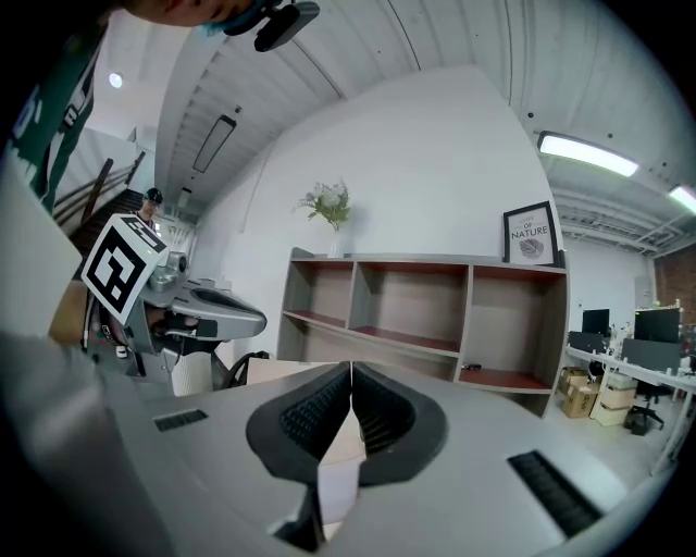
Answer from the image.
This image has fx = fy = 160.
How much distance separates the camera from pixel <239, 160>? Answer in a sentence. Pixel <239, 160> lies at roughly 197.7 centimetres from the camera.
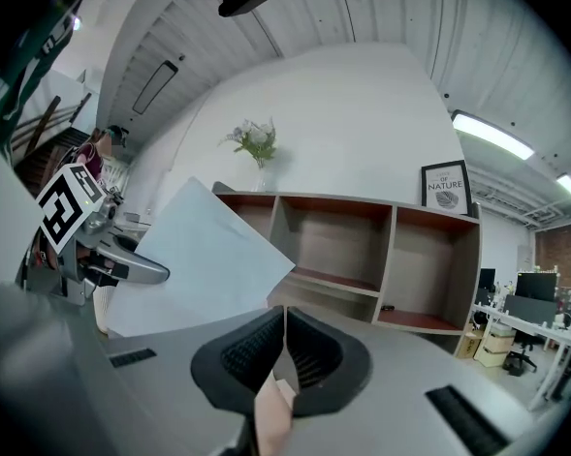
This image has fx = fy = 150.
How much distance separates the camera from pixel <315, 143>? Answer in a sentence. Pixel <315, 143> lies at roughly 58.8 centimetres from the camera.
